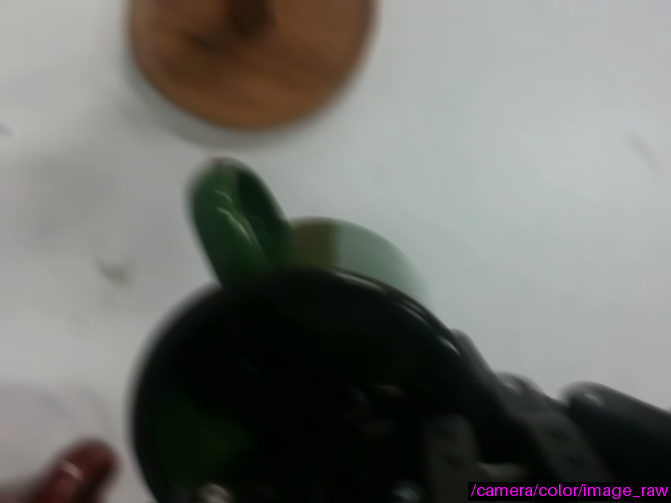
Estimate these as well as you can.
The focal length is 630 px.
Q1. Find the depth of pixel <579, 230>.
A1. roughly 34.4 centimeters

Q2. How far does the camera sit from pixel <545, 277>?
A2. roughly 34.0 centimeters

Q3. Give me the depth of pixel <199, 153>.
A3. roughly 37.1 centimeters

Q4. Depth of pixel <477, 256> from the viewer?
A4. roughly 34.5 centimeters

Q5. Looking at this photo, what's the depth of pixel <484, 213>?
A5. roughly 35.1 centimeters

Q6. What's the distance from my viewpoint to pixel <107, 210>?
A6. roughly 36.7 centimeters

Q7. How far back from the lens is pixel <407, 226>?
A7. roughly 35.2 centimeters

